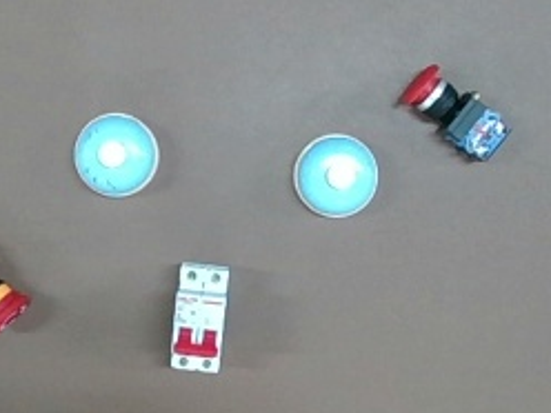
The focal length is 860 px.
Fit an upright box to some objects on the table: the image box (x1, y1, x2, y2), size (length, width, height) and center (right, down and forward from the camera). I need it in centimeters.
1. white circuit breaker: [171, 262, 229, 373], [7.4, 3.6, 6.7], [-5.4, 8.0, 63.7] cm
2. light blue round disc: [293, 133, 378, 218], [5.8, 5.8, 3.6], [4.5, -2.3, 65.2] cm
3. light blue round disc: [73, 113, 160, 198], [5.8, 5.8, 3.3], [-11.8, -3.8, 64.6] cm

